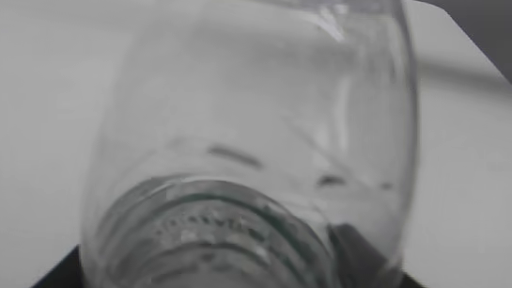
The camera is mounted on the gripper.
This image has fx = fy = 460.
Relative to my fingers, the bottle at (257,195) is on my right.
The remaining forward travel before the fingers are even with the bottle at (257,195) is 106 mm.
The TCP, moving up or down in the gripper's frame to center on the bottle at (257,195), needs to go 42 mm down.
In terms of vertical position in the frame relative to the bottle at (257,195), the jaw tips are further down.
